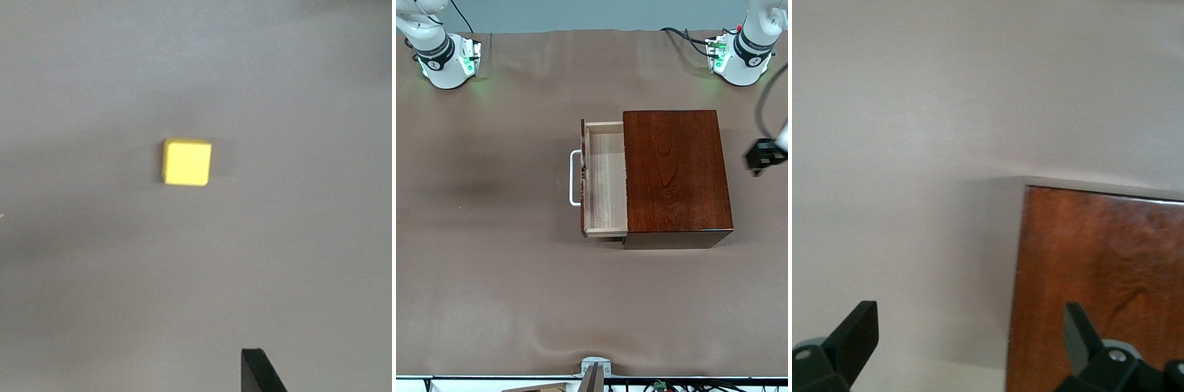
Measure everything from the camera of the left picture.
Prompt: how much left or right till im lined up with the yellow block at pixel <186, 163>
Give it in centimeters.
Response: right by 6.5 centimeters

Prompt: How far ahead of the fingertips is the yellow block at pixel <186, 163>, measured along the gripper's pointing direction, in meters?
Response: 0.355 meters

